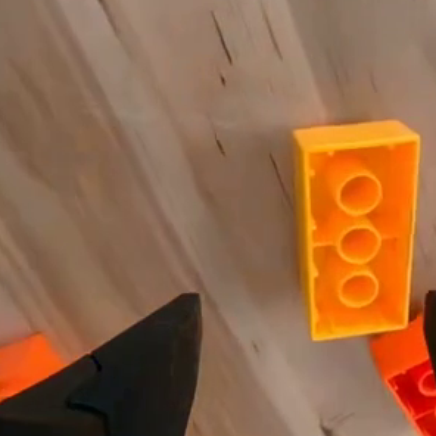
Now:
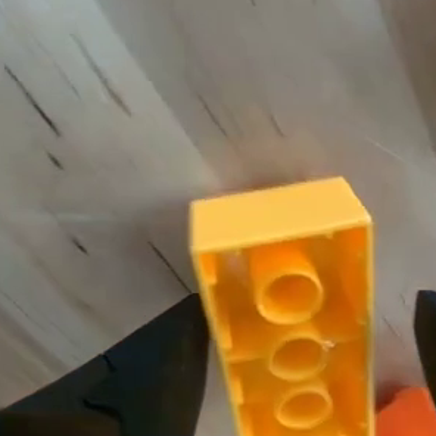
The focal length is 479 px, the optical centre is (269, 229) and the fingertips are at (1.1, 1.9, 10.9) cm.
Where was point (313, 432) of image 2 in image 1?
[361, 311]
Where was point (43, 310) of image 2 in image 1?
[180, 195]
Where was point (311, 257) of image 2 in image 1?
[377, 164]
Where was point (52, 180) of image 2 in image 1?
[216, 94]
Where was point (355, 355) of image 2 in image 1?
[399, 250]
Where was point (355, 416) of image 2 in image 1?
[395, 300]
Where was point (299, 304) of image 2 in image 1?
[365, 201]
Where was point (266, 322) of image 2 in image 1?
[341, 211]
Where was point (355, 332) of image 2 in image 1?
[401, 230]
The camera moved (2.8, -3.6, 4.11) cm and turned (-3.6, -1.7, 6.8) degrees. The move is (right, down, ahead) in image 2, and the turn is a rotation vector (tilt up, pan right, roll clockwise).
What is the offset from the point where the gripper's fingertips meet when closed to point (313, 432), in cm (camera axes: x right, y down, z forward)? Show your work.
In image 1: (361, 311)
Lens distortion: small
Without the rotation = (361, 311) rotated by (3.6, 1.7, -6.8) degrees = (382, 269)
Shift in y = 269 - 432 = -163 px
Pixels from centre = 269 - 229 = 40 px
Depth = (focal length * move down - pixels from centre * move ahead) / shift = (479 * (-3.6) - 40 * 4.11) / (-163) = (-1724.4 - 164.4) / (-163) = -1888.8 / (-163) = 11.6 cm
Right of the camera = (x - centre x) * depth / focal length = (313 - 269) * 11.6 / 479 = 1.1 cm
Down from the camera = (y - centre y) * depth / focal length = (432 - 229) * 11.6 / 479 = 4.9 cm
Offset = (right, down, depth) - fingertips = (1.1, 4.9, 11.6) - (1.1, 1.9, 10.9) = (0.0, 3.0, 0.7) cm
Would the fingertips close on that exact spot? no
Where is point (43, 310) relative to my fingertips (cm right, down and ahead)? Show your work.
In image 1: (180, 195)
Lens distortion: small
Without the rotation = (180, 195) rotated by (3.6, 1.7, -6.8) degrees = (189, 175)
Shift in x = 189 - 43 = 146 px
Pixels from centre = 189 - 269 = -80 px
Depth = (focal length * move right - pixels from centre * move ahead) / shift = (479 * 2.8 - (-80) * 4.11) / 146 = (1341.2 - (-328.8)) / 146 = 1670 / 146 = 11.4 cm
Right of the camera = (x - centre x) * depth / focal length = (43 - 269) * 11.4 / 479 = -5.4 cm
Down from the camera = (y - centre y) * depth / focal length = (310 - 229) * 11.4 / 479 = 1.9 cm
Offset = (right, down, depth) - fingertips = (-5.4, 1.9, 11.4) - (1.1, 1.9, 10.9) = (-6.5, 0.0, 0.5) cm
Would the fingertips close on that exact spot? no
